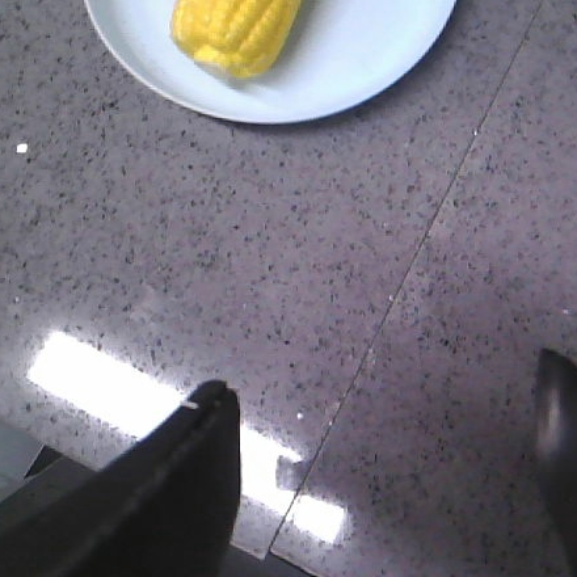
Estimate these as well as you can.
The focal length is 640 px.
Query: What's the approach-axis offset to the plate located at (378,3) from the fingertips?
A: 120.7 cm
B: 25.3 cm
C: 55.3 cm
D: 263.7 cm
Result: B: 25.3 cm
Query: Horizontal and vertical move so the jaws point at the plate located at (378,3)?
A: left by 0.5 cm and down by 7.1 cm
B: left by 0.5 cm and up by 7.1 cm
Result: B: left by 0.5 cm and up by 7.1 cm
